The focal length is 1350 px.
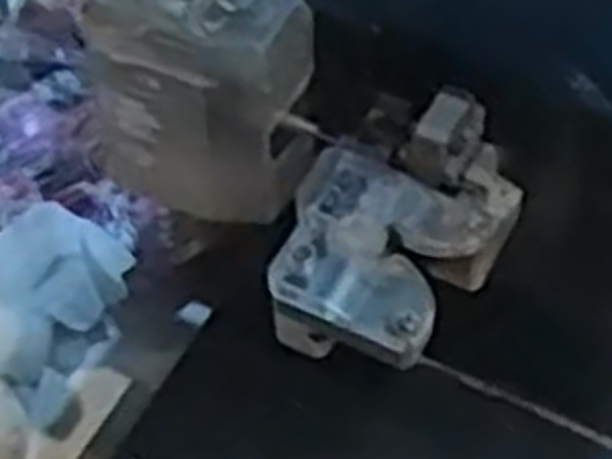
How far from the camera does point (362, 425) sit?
0.744m

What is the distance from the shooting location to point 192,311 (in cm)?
84.2

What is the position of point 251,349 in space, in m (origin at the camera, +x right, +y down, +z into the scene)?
(-0.029, 0.065, 0.731)

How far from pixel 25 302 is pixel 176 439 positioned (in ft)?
0.421

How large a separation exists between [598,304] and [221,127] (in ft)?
0.940

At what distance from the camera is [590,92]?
428mm

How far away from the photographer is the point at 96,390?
81.6 centimetres

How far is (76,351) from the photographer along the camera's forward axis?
32.36 inches

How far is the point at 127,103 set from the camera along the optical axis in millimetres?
475

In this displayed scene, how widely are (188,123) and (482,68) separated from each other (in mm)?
104

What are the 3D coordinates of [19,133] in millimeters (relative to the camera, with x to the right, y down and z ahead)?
(-183, -61, 863)

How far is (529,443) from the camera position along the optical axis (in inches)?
28.71

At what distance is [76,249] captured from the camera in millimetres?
812

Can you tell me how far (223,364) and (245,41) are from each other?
1.056 feet

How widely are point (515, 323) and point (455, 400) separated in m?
0.059

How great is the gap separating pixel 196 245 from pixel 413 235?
41.3 cm

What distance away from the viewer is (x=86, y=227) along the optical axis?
2.717ft

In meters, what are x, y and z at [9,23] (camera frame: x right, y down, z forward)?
(-0.198, -0.138, 0.901)
